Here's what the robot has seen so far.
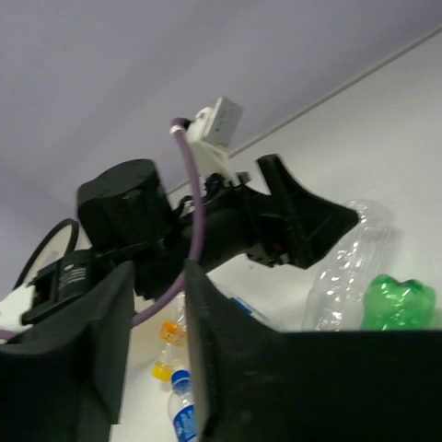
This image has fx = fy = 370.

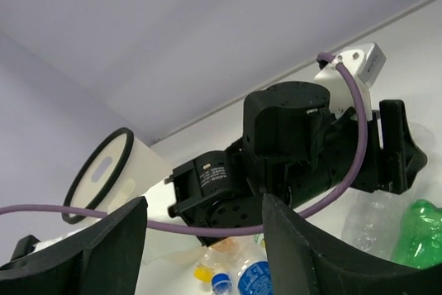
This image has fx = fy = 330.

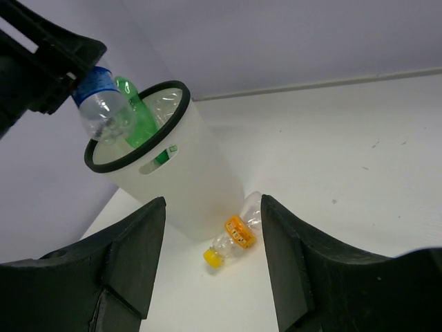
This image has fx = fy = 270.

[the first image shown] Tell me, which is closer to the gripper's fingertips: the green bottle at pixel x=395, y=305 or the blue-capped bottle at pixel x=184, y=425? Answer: The green bottle
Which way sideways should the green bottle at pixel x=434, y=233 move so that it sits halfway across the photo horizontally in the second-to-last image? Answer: Left
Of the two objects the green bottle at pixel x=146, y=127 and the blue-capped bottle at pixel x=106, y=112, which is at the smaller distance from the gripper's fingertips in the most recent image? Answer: The blue-capped bottle
